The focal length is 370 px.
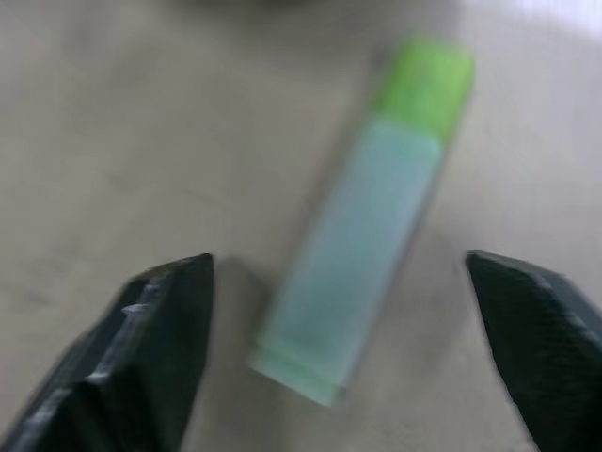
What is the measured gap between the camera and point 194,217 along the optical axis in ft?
0.365

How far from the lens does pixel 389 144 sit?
11.3 cm

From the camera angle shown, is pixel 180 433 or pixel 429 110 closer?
pixel 180 433

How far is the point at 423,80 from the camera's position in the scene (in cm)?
11.9

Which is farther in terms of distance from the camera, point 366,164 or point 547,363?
point 366,164

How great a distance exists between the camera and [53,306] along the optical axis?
0.104 metres

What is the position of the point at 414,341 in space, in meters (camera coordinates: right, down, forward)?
(0.031, 0.030, 0.096)

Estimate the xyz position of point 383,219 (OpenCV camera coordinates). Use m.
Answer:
(0.025, -0.002, 0.104)

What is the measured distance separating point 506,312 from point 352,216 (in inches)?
1.76

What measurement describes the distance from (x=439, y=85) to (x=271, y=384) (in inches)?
4.08

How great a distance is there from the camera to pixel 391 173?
10.9 centimetres

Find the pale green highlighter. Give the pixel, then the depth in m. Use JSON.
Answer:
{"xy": [363, 227], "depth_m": 0.104}

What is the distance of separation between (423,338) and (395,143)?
0.187ft

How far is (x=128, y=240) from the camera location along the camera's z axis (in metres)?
0.109

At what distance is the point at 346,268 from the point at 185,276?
42 millimetres

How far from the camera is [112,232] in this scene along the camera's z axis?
11.0 centimetres

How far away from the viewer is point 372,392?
0.307 ft
